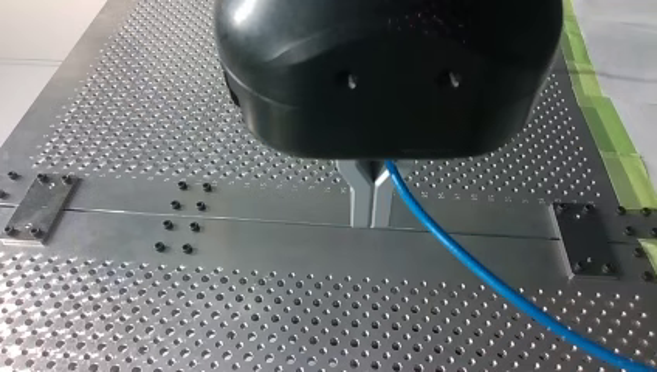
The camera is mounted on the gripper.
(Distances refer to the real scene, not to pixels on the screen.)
Point <615, 219> and point <476, 318>: distance?
226 mm.

How far into the scene is point <259, 292>, counting from the camera?
488 mm.

Which is nearer to the camera, would you say: point <640, 124> or point <220, 225>?
Point <220, 225>.

What's the depth to point <279, 168>?
600 mm.

Next: depth of point <615, 219> minus depth of point <476, 318>.
81 mm.

